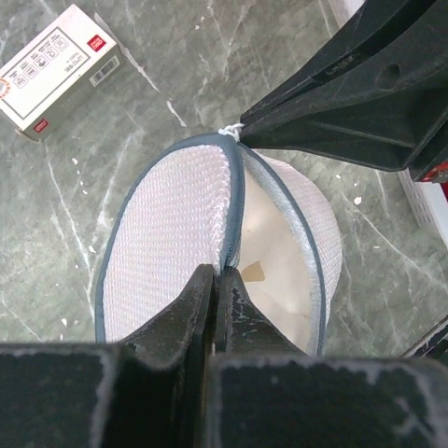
(1) How long is the small box, as best you can tell? Answer in inches. Round it. Use a full sentence.
Solution: Along its longest axis, the small box measures 4 inches.
(2) Measure the straight-line distance from the small box @ (50, 77) to the bag @ (223, 209). Answer in inches. Round it. Use a full sentence.
Solution: The real-world distance between the small box @ (50, 77) and the bag @ (223, 209) is approximately 10 inches.
(3) Camera distance of the small box? Answer in inches. Round it. Use a full sentence.
Solution: The z-distance from the camera to the small box is 13 inches.
